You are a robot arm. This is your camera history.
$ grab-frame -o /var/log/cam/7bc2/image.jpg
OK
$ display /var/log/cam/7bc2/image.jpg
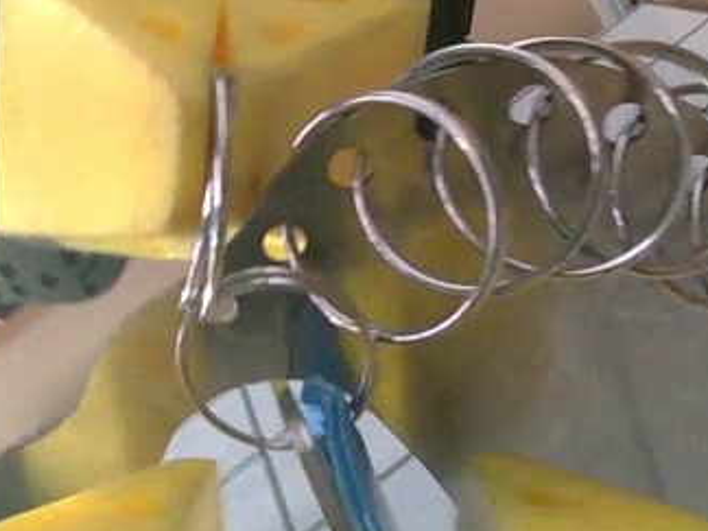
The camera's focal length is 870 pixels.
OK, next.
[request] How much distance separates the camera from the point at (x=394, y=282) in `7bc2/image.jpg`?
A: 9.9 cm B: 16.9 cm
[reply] A: 9.9 cm
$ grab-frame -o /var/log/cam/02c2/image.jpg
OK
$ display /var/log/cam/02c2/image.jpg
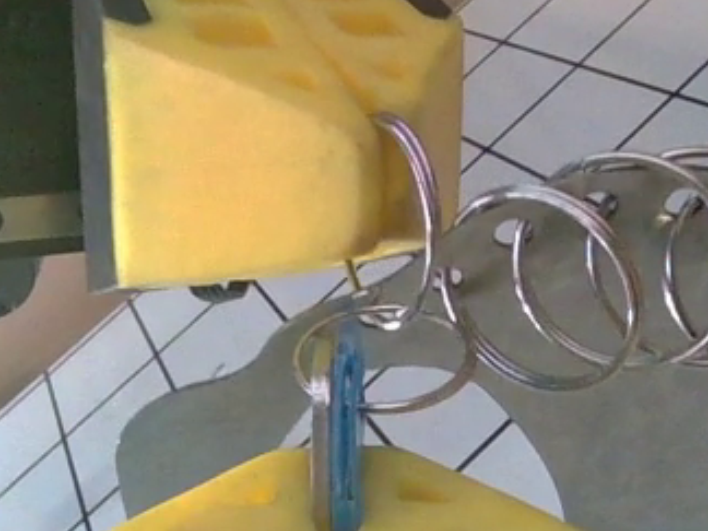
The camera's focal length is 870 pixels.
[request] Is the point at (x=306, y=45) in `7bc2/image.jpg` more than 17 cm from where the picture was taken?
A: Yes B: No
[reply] B: No
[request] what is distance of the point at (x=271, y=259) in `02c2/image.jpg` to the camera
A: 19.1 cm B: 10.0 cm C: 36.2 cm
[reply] B: 10.0 cm
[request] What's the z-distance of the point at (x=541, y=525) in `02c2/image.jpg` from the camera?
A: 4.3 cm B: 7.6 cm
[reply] B: 7.6 cm
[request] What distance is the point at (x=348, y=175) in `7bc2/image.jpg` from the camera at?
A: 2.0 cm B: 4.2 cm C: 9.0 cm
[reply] C: 9.0 cm
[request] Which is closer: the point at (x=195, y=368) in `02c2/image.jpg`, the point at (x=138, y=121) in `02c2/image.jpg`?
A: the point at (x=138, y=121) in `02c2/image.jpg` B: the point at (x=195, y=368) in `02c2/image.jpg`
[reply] A: the point at (x=138, y=121) in `02c2/image.jpg`
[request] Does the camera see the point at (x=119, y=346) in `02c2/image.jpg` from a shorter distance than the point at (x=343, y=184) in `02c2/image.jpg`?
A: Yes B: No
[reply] B: No
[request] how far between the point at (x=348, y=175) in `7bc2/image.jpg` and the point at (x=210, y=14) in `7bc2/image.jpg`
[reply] 2.2 cm
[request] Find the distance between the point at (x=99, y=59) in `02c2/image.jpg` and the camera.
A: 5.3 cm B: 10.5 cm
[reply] B: 10.5 cm
